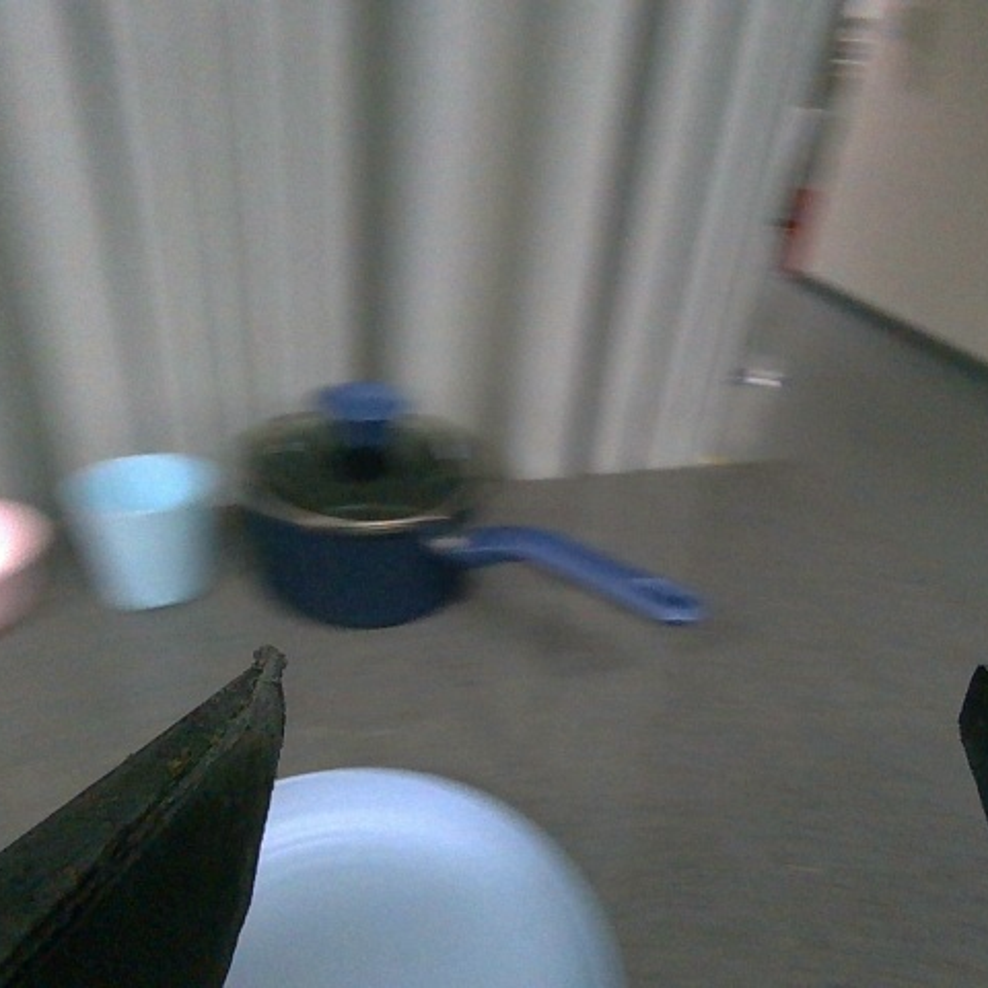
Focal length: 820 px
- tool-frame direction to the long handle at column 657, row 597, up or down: down
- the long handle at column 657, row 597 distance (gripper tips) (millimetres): 370
